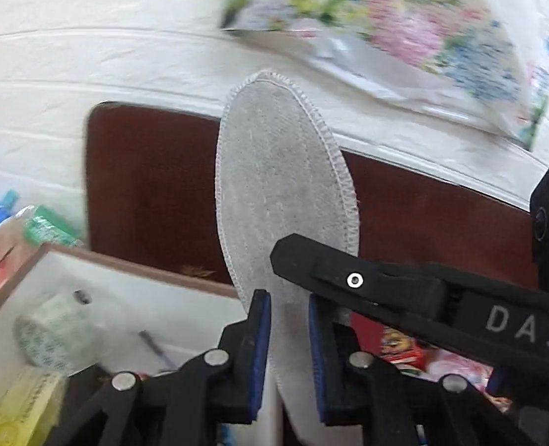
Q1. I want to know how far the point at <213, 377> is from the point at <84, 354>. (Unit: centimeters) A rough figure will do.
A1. Estimated: 24 centimeters.

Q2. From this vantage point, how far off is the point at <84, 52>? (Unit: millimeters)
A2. 293 millimeters from the camera.

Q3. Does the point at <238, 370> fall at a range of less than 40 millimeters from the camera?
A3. no

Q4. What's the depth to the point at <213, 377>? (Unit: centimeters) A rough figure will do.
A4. I'd estimate 7 centimeters.

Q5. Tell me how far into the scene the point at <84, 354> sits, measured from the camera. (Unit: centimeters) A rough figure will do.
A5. Somewhere near 22 centimeters.

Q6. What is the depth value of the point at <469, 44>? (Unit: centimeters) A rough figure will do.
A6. That's 25 centimeters.

